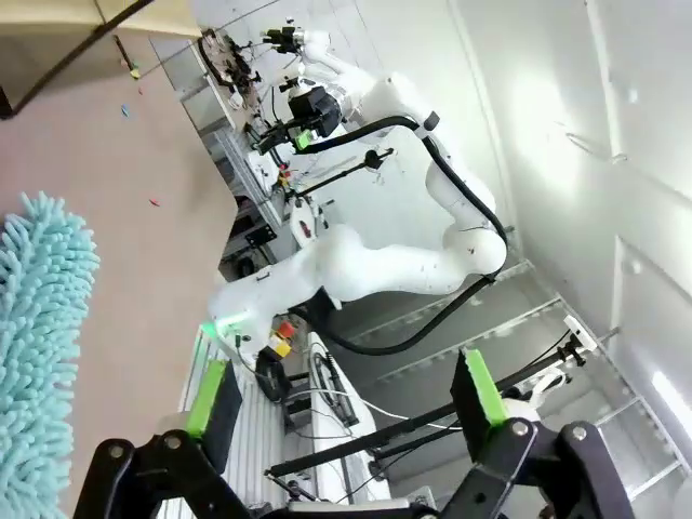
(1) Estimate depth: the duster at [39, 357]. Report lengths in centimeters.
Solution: approximately 26.3cm
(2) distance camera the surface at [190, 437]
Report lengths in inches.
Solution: approximately 3.7in
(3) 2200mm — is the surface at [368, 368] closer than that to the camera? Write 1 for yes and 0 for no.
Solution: 0
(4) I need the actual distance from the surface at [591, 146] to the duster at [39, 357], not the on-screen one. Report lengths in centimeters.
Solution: approximately 272.6cm
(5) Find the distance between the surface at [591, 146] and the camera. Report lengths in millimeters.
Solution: approximately 2093mm
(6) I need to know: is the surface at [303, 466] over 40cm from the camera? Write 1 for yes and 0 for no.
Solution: 1
